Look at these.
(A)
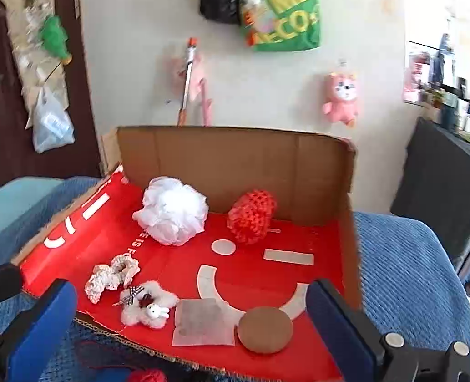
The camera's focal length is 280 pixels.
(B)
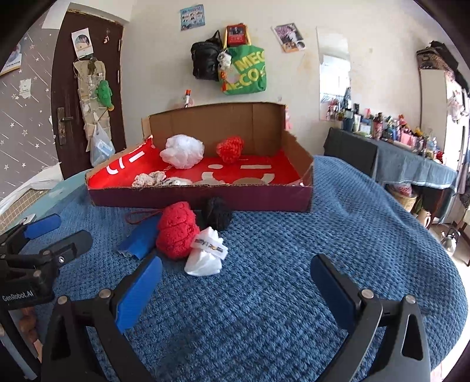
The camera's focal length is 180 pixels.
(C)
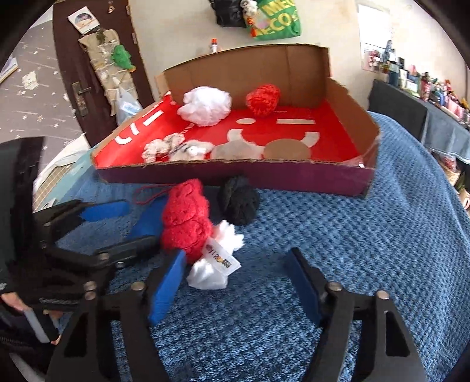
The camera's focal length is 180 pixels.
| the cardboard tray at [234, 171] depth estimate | 15 cm |
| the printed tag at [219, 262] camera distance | 10 cm |
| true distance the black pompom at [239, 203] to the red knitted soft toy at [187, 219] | 4 cm |
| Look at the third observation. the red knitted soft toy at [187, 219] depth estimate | 12 cm |
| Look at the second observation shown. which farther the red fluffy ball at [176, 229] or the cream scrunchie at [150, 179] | the cream scrunchie |
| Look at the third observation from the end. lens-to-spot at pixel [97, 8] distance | 119 cm |
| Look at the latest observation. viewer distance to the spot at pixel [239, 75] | 30 cm |
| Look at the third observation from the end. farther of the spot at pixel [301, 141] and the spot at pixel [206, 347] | the spot at pixel [301, 141] |
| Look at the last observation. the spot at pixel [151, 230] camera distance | 15 cm |
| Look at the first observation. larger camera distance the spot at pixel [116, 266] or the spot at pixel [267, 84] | the spot at pixel [267, 84] |
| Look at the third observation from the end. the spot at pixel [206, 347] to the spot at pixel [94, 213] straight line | 26 cm |
